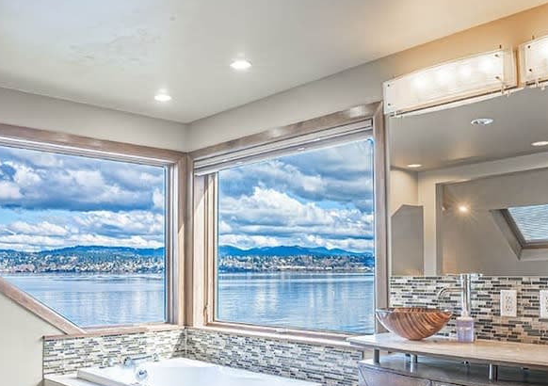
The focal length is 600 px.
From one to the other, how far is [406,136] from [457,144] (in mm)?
318

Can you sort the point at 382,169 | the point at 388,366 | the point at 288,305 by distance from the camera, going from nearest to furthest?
the point at 388,366 → the point at 382,169 → the point at 288,305

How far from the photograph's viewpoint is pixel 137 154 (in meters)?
5.04

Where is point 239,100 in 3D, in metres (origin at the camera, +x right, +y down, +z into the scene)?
(-0.27, -0.70, 4.68)

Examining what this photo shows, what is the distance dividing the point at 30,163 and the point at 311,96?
2.21 meters

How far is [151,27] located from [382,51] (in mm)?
1376

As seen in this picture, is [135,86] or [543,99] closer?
[543,99]

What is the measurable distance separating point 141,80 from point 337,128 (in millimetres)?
1383

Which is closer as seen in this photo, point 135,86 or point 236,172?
point 135,86

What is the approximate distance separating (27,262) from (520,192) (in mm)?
3468

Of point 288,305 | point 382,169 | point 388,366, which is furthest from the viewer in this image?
point 288,305

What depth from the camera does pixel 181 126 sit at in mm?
5348

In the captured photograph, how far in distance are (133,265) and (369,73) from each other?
257 cm

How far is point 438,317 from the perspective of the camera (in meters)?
3.15

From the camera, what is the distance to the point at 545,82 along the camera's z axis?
10.0 feet

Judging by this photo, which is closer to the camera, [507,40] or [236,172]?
[507,40]

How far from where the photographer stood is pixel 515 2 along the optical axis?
3073mm

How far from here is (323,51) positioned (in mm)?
3690

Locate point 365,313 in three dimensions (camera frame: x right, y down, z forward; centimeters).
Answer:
(61, 81, 397)

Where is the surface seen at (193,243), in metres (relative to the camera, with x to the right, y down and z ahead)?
(-0.71, 0.45, 5.20)

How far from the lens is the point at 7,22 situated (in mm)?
3206

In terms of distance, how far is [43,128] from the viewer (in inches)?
178

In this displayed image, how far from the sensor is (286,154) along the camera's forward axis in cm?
457
